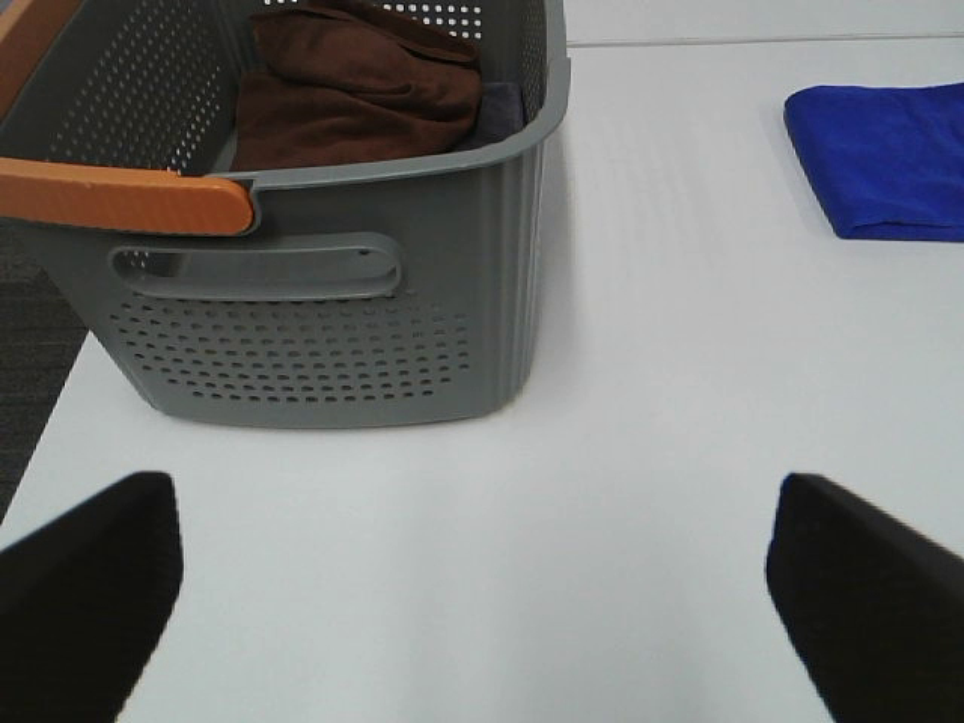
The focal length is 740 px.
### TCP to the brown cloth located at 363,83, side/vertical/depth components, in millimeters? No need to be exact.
To get to the brown cloth located at 363,83: 73mm to the left, 48mm up and 436mm forward.

